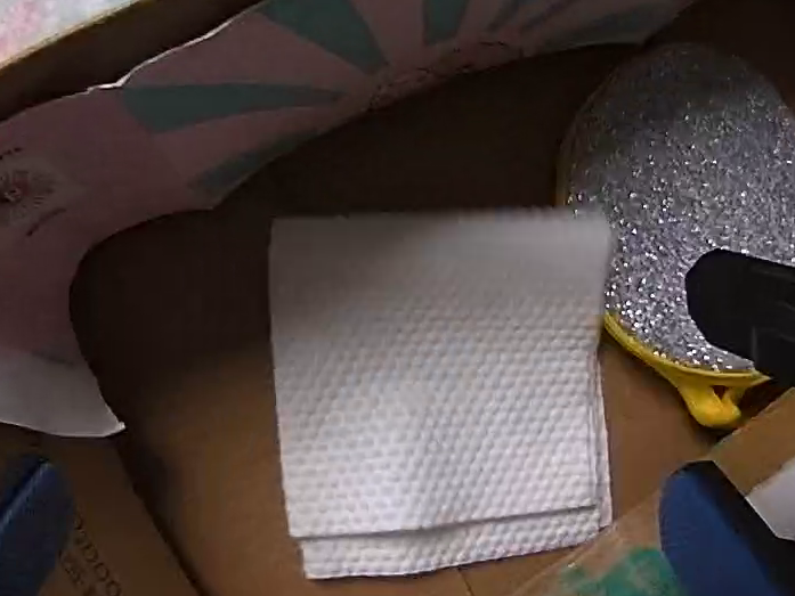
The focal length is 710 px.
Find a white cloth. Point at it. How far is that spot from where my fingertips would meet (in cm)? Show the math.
Where the fingertips would meet: at (367, 447), depth ≈ 13.1 cm
White cloth: at (433, 345), depth ≈ 19.9 cm
Ahead = object depth − fingertip depth = 19.9 − 13.1 = 6.8 cm
Right of the fingertips ≈ 1.9 cm
Down from the fingertips ≈ -1.1 cm
Total distance = √(ahead² + right² + down²) = √(6.8² + 1.9² + (-1.1)²) = 7.1 cm
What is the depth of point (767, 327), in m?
0.098
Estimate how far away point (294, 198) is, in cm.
20.3
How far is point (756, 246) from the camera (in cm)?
19.8
